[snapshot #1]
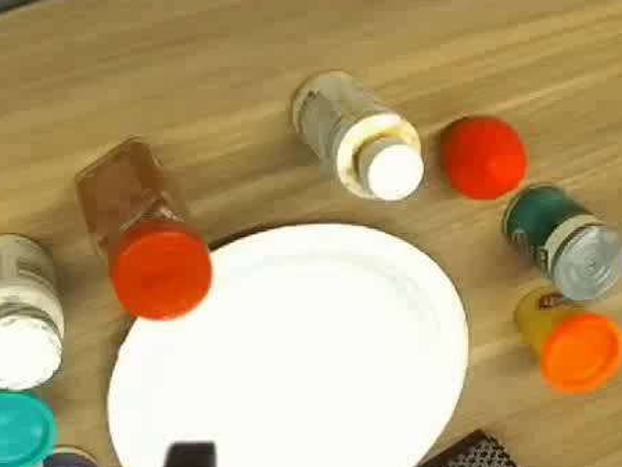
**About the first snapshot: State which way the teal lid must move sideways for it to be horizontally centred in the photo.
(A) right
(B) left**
A

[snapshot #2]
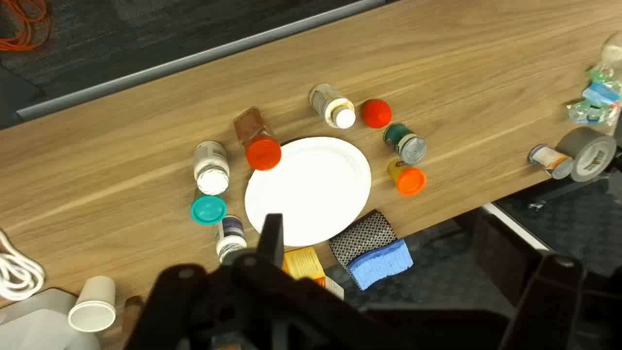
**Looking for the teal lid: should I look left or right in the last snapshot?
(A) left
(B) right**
A

